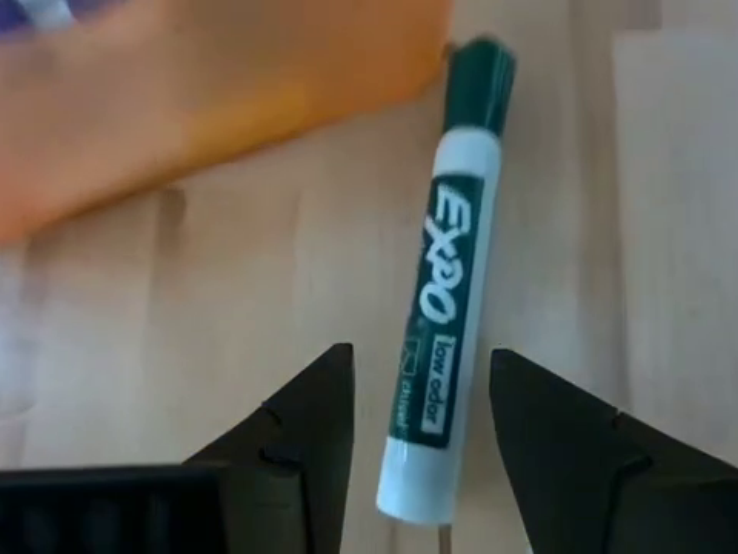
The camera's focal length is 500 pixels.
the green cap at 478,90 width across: 1.7cm
